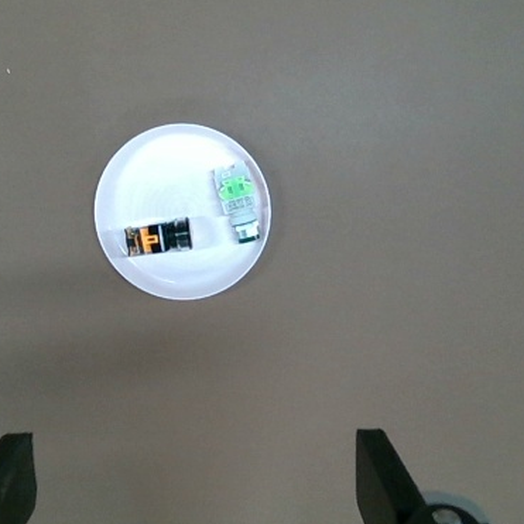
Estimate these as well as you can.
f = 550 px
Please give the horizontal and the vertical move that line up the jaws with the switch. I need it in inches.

Left by 2.5 in, up by 0.5 in

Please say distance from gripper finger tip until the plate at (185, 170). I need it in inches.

Around 17.3 in

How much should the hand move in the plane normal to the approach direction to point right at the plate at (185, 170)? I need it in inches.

Left by 1.3 in, up by 3.4 in

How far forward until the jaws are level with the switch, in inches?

Around 16.8 in

